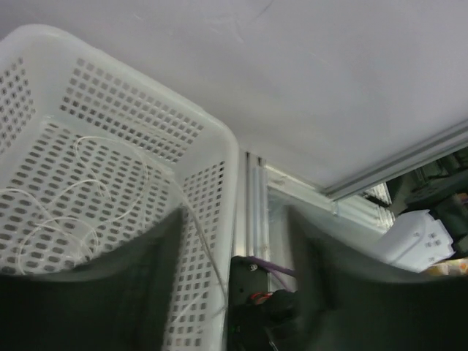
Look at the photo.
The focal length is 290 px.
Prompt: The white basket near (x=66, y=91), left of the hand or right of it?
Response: left

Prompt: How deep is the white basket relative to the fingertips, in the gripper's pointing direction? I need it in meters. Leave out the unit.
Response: 0.207

